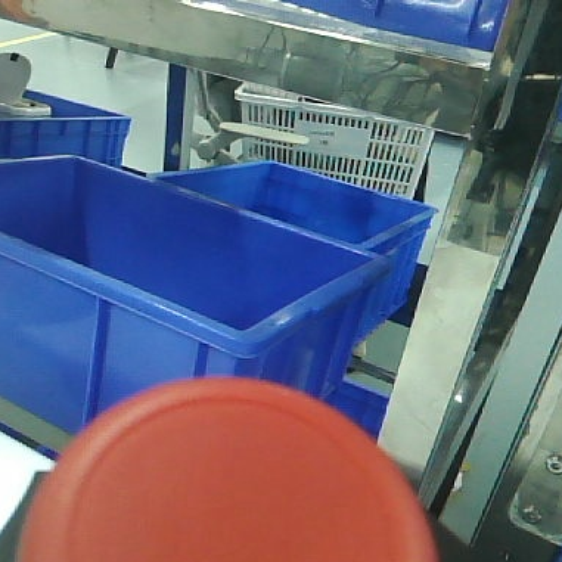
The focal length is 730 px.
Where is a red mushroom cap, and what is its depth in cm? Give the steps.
Location: (229, 547)
Edge pixels: (21, 542), (434, 542)
Apparent size = 434 − 21 = 413 px
Physical size ≈ 4.3 cm
Distance = focal length × physical size ÷ apparent size = 730 × 4.3 ÷ 413 = 7.6 cm
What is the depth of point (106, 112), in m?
1.394
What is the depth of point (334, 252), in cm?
81.7
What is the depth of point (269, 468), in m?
0.078
